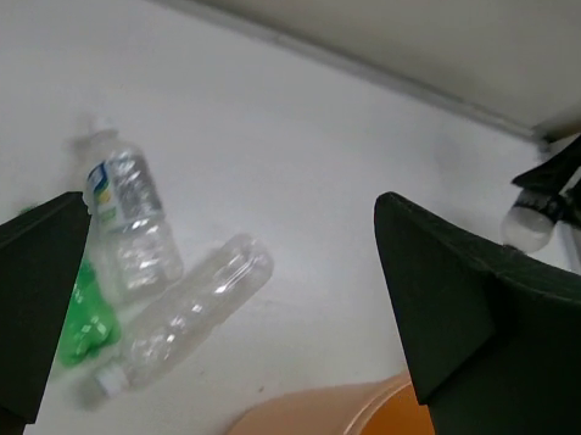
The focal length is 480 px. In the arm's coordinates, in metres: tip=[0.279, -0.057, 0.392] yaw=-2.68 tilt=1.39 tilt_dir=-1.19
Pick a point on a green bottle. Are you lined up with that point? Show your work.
Green bottle: at (91, 328)
Going straight down, the gripper lands at: (92, 332)
Error right in the image ≈ -0.002 m
Error up in the image ≈ 0.003 m
Image right, in the arm's axes = (cos(yaw), sin(yaw)) = (cos(-2.68), sin(-2.68)) = (-0.895, -0.445)
Image up, in the arm's axes = (-sin(yaw), cos(yaw)) = (0.445, -0.895)
Move = error right * image right + error up * image up = -0.002 * (-0.895, -0.445) + 0.003 * (0.445, -0.895) = (0.003, -0.002) m
New position = tip + move = (0.279, -0.057) + (0.003, -0.002) = (0.282, -0.059) m
Distance to move = sqrt(0.003^2 + (-0.002)^2) = 0.004 m
Lined up (within 0.02 m)? 0.004 < 0.02, so yes
